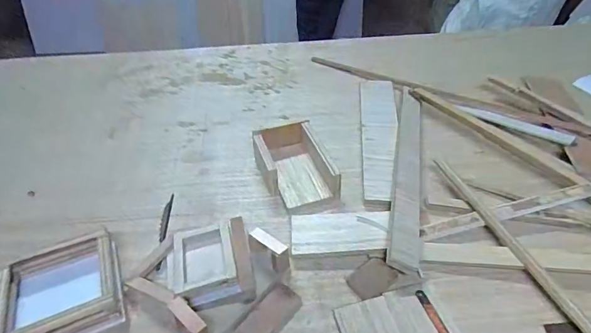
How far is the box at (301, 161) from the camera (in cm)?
70.0
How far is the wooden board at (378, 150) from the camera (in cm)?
79.2
